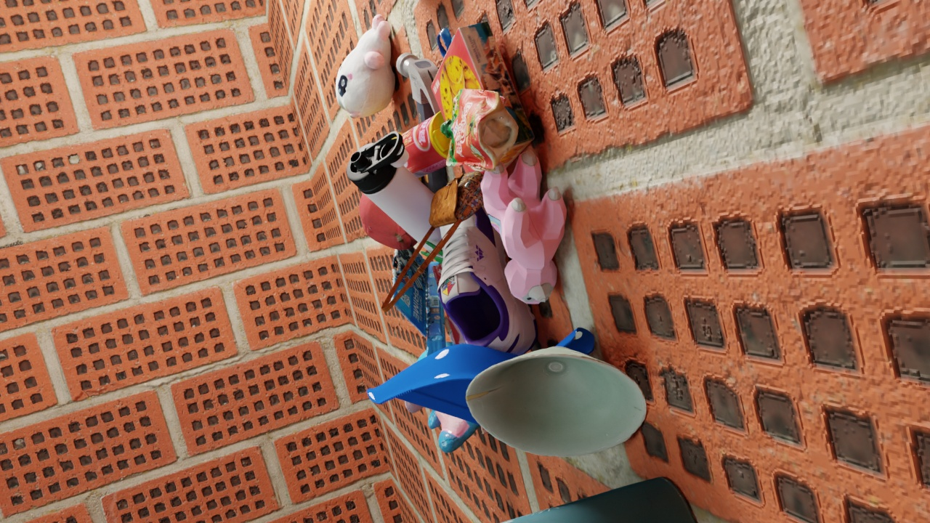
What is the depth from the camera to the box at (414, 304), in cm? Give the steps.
Edge pixels: (399, 250), (426, 356)
Real size parallel to the image plane ~ 18.2 cm
Size in the image = sqrt((426 - 399)**2 + (356 - 250)**2) = 109 px
Focal length ~ 670 px
Depth = focal length * real size / size in the image = 670 * 18.2 / 109 = 111.9 cm
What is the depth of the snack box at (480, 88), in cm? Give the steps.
Edge pixels: (465, 26), (494, 170)
Real size parallel to the image plane ~ 17.1 cm
Size in the image = sqrt((494 - 465)**2 + (170 - 26)**2) = 147 px
Depth = focal length * real size / size in the image = 670 * 17.1 / 147 = 77.9 cm
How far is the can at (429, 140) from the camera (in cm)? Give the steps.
Edge pixels: (418, 123), (434, 172)
Real size parallel to the image plane ~ 6.9 cm
Size in the image = sqrt((434 - 418)**2 + (172 - 123)**2) = 52 px
Depth = focal length * real size / size in the image = 670 * 6.9 / 52 = 88.9 cm
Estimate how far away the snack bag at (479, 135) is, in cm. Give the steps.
Edge pixels: (479, 89), (479, 171)
Real size parallel to the image plane ~ 8.9 cm
Size in the image = 171 - 89 = 82 px
Depth = focal length * real size / size in the image = 670 * 8.9 / 82 = 72.7 cm
